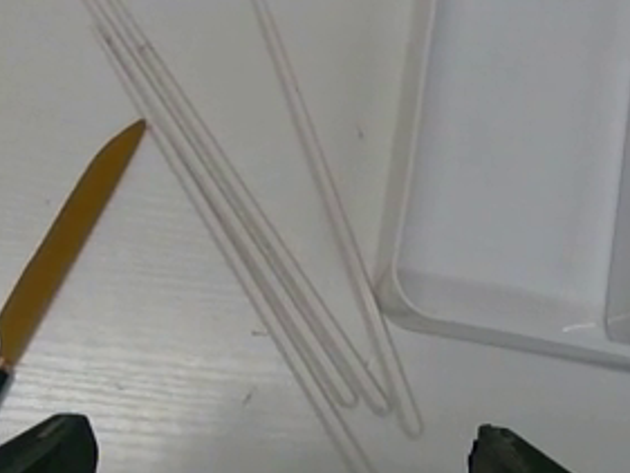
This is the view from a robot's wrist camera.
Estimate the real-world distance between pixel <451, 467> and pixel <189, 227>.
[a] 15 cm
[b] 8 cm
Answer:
a
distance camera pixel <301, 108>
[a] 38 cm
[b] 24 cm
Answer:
a
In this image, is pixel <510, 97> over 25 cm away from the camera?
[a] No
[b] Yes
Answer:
b
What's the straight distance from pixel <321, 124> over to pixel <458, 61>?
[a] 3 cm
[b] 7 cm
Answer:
b
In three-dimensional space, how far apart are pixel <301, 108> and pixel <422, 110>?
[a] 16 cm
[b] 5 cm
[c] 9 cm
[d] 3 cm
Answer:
b
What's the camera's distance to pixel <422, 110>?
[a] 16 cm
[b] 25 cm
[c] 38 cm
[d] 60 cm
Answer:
c
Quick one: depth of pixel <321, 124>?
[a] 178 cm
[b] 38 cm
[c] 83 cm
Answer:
b
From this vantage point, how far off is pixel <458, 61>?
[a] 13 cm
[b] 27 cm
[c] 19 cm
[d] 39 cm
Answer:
d
